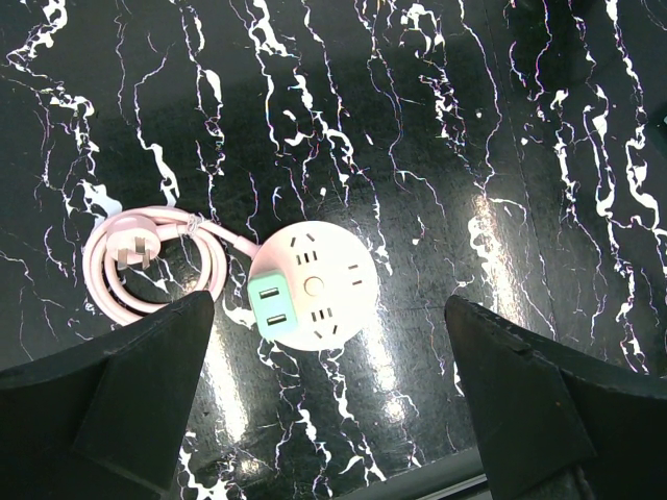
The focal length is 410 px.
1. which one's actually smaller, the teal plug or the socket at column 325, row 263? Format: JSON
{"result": "teal plug"}
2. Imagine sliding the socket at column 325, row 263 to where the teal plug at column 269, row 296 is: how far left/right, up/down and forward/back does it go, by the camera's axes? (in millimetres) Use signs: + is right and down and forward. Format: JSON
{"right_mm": -35, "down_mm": 20, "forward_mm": -50}
